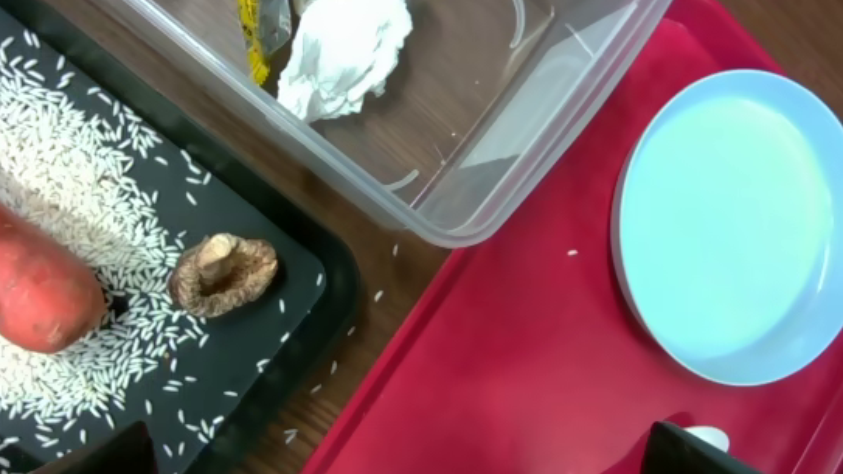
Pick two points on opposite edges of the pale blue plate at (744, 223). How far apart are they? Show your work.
Physical size ≈ 18.6 cm
Opposite edges: (677, 361), (811, 91)
Apparent size = √((811 - 677)² + (361 - 91)²) = 301 px
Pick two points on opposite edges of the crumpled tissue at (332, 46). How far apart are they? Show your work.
Physical size ≈ 4.6 cm
Opposite edges: (297, 31), (391, 72)
Apparent size = √((391 - 297)² + (72 - 31)²) = 103 px
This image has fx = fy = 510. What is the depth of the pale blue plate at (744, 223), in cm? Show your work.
Depth = focal length · physical size / apparent size = 510 · 18.6 / 301 = 31.5 cm
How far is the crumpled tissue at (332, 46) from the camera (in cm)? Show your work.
Depth = focal length · physical size / apparent size = 510 · 4.6 / 103 = 22.8 cm
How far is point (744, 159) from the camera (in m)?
0.314
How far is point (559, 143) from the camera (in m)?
0.178
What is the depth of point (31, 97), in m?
0.218
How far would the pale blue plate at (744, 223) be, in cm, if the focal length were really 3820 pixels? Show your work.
Depth = focal length · physical size / apparent size = 3820 · 18.6 / 301 = 236.1 cm
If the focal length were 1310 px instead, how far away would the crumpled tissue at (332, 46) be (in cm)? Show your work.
Depth = focal length · physical size / apparent size = 1310 · 4.6 / 103 = 58.5 cm
